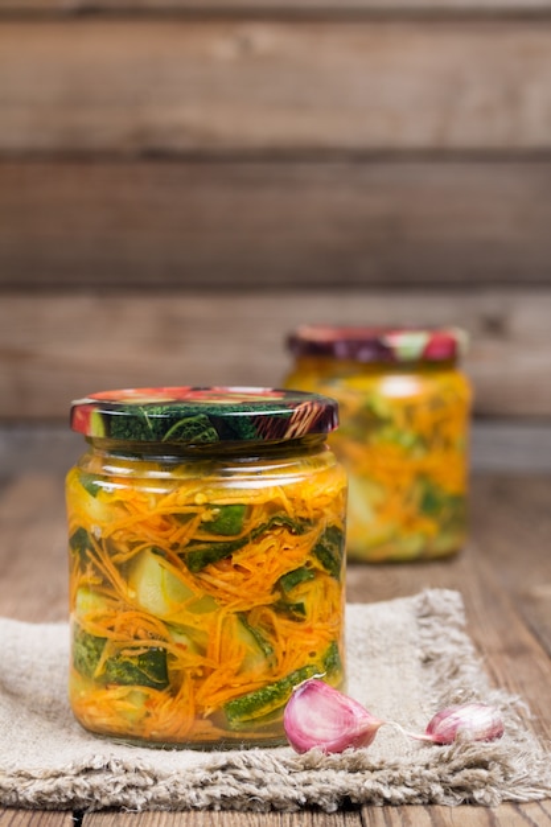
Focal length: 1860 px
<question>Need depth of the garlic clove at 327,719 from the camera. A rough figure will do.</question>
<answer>around 58 cm</answer>
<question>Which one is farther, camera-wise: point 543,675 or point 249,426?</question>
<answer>point 543,675</answer>
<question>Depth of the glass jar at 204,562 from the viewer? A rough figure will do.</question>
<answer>around 58 cm</answer>
